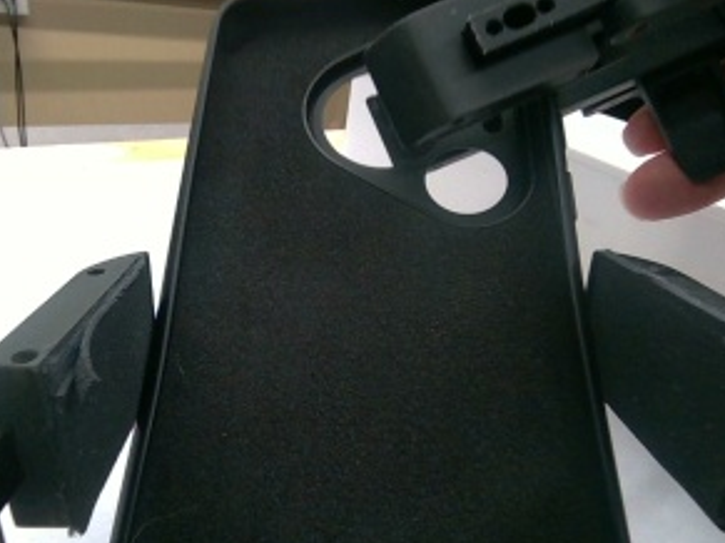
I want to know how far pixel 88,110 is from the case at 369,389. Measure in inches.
61.7 inches
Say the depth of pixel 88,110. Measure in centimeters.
139.2 centimeters
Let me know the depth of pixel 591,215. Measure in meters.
0.248 meters
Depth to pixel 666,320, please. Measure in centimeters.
7.6 centimeters
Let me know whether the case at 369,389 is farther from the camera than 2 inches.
yep
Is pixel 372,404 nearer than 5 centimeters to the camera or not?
nope
